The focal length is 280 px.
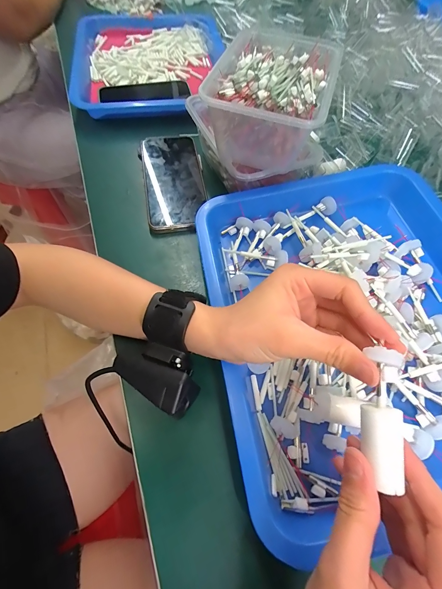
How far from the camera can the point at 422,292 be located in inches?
10.88

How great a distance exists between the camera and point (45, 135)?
0.651 meters

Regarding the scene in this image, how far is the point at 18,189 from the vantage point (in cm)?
71.4

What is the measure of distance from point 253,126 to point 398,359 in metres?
0.257

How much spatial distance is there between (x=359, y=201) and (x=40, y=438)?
54.1cm

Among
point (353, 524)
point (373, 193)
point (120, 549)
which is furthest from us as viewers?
point (120, 549)

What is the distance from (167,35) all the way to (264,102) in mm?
465

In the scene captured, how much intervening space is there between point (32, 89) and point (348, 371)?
0.800m

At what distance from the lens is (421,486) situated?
0.454 feet

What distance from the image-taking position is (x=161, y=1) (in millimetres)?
682

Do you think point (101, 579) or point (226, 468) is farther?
point (101, 579)

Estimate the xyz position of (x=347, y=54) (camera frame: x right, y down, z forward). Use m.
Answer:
(0.211, -0.398, 0.460)

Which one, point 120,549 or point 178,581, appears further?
point 120,549

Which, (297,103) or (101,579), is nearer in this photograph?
(297,103)

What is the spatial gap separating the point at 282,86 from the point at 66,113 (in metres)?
0.605

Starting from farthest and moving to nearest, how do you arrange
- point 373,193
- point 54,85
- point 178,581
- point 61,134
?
point 61,134, point 54,85, point 373,193, point 178,581

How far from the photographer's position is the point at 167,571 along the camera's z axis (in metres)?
0.188

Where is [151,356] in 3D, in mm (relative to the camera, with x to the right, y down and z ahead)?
(-56, 50, 223)

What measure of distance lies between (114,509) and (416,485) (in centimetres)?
48.5

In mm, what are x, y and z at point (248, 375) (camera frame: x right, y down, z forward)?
(26, 75, 256)

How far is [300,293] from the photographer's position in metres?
0.189

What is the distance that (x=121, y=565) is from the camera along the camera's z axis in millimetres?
362

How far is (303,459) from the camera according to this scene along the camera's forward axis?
223 millimetres
